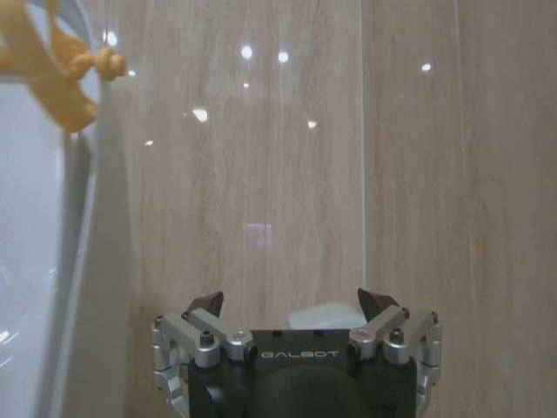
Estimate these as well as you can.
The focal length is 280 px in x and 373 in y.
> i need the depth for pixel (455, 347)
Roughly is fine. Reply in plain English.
Roughly 0.32 metres.
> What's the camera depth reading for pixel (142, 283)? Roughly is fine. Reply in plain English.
0.45 metres, roughly.
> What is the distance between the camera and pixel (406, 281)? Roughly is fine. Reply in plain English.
Maybe 0.45 metres.
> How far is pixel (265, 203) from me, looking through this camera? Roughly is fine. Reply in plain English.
Looks like 0.47 metres.
